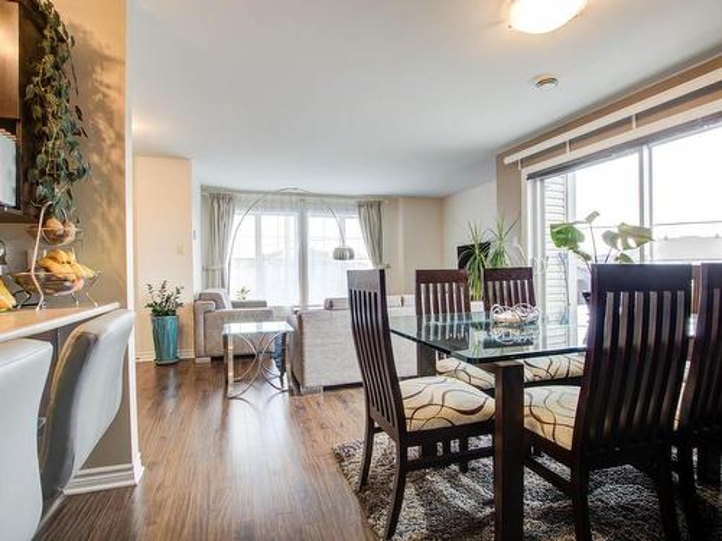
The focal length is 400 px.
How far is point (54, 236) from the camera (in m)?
1.59
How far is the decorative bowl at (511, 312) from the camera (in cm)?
198.6
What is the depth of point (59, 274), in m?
1.52
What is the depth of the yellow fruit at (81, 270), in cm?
161.1
